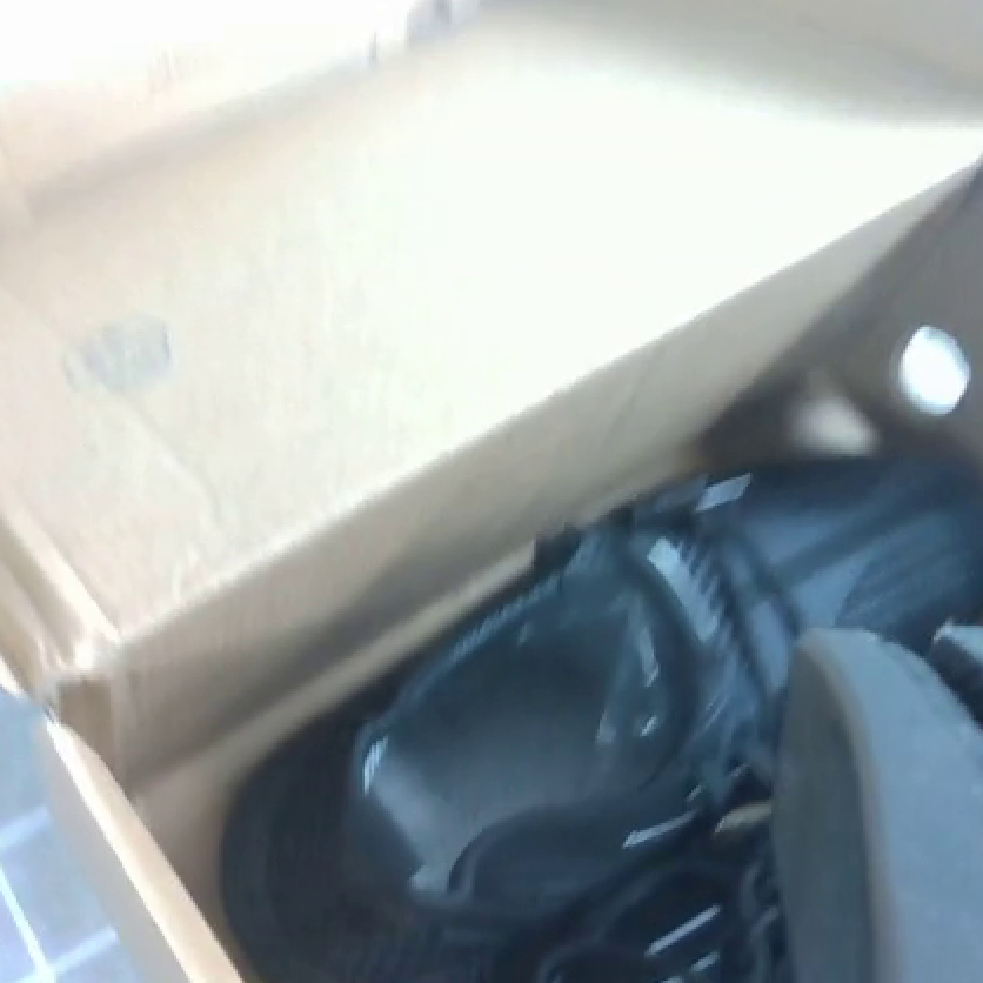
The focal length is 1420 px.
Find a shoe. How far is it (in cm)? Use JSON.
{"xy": [549, 753], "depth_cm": 35.6}
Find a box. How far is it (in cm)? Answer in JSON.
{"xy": [210, 358], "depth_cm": 36.7}
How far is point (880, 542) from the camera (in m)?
0.43
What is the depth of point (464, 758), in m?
0.35
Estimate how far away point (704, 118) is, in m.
0.42
